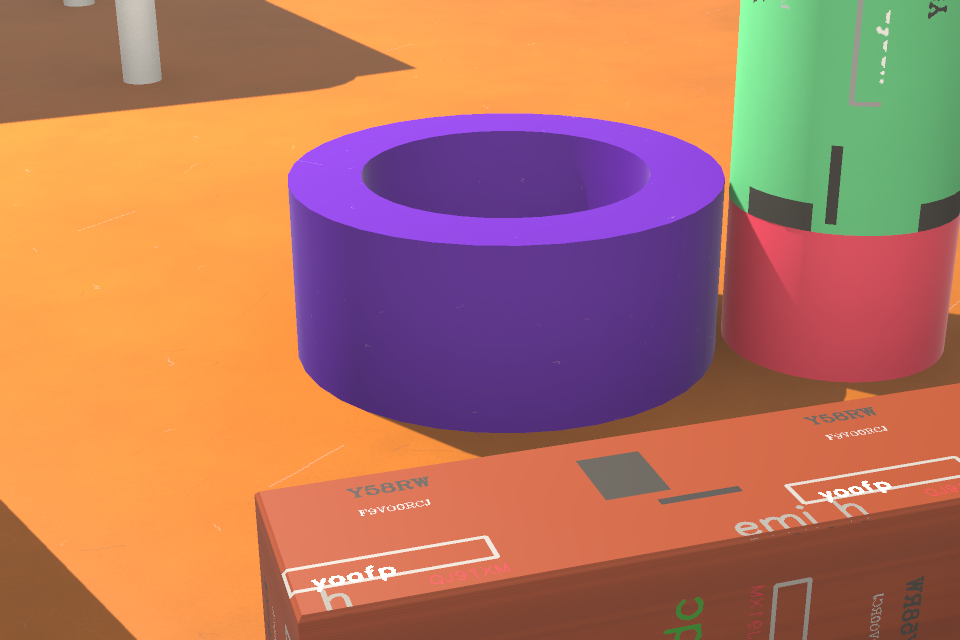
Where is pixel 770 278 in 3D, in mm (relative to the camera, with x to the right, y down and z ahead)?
(75, -11, 379)

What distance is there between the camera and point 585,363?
35.2 cm

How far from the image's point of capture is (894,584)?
0.251 meters

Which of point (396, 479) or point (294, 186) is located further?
point (294, 186)

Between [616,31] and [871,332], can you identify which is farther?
[616,31]

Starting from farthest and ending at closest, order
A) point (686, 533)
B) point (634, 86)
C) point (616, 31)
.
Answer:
point (616, 31)
point (634, 86)
point (686, 533)

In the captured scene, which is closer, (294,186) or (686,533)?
(686,533)

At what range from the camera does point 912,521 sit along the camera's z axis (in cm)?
24.7

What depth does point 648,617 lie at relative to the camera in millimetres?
238

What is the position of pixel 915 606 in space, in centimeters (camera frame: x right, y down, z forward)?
(7.5, 4.9, 25.5)

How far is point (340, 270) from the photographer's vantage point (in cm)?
35.7

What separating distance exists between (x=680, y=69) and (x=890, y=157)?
0.344 m

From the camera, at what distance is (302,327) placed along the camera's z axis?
1.261 ft

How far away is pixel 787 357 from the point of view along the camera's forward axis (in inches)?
15.08

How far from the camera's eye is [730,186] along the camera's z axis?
39.1 centimetres

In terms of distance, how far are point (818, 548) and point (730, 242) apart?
0.162 meters

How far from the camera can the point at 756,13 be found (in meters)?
0.362

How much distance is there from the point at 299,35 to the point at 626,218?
0.450 metres

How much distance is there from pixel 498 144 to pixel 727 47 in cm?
34.0

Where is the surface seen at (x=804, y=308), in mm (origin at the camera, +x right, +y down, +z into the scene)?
(83, -3, 376)

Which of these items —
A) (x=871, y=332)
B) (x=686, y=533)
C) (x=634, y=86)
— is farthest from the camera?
(x=634, y=86)

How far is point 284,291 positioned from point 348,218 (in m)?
0.091

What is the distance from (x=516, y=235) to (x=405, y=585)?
13.3 cm
